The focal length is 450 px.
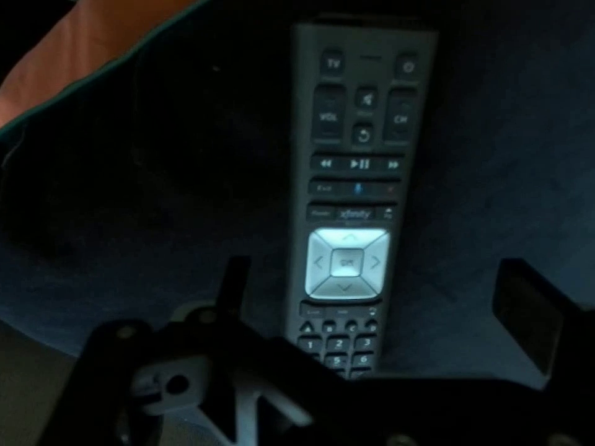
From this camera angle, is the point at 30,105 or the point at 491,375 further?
the point at 30,105

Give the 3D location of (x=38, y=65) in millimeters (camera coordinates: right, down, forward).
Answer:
(-183, -111, 316)

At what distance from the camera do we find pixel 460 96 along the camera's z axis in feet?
0.612

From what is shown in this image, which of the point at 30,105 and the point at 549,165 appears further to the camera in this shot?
the point at 30,105

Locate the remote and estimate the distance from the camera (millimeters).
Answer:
[350,186], 173 millimeters

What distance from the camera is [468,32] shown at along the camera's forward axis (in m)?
0.180

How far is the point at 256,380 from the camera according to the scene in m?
0.088

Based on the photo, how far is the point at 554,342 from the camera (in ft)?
0.420

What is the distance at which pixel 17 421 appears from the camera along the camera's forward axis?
485mm

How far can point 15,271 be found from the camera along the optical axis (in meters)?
0.200

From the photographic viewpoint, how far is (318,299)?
0.195 meters

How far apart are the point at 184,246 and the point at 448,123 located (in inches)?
4.85

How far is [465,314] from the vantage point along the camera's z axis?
0.239 m

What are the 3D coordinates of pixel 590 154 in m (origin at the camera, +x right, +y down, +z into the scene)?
(0.134, -0.031, 0.212)

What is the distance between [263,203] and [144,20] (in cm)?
18.0

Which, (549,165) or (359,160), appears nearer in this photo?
(359,160)

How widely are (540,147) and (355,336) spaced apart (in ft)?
0.383
